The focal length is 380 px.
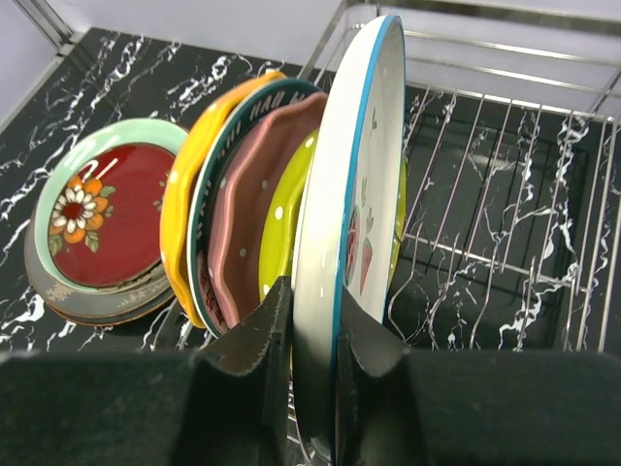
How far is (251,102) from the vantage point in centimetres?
21.9

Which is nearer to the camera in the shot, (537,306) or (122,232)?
(537,306)

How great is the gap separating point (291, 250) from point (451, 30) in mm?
327

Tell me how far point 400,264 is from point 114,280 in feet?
0.897

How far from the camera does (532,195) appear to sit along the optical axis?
0.386m

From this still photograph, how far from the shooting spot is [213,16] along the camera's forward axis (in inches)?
19.66

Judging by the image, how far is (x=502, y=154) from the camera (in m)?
0.411

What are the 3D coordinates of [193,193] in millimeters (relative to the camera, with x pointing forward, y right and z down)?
(209, -66, -24)

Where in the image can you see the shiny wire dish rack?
[505, 73]

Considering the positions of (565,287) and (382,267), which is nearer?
(382,267)

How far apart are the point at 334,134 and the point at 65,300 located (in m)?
0.387

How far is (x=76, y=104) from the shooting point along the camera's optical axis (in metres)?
0.547

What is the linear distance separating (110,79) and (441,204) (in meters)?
0.506

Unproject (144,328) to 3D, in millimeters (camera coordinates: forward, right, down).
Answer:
(388, -175, 94)

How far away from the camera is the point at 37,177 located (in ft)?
1.635

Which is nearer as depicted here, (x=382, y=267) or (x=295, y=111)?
(x=295, y=111)

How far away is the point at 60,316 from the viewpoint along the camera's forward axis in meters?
0.408

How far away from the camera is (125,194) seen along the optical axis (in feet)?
1.305
